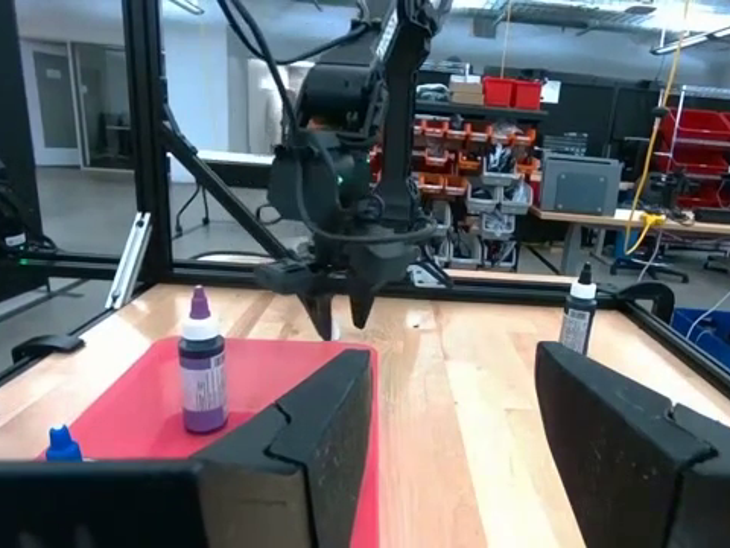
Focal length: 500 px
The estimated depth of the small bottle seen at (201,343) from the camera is 37.9 cm.
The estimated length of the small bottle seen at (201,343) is 12.1 cm.
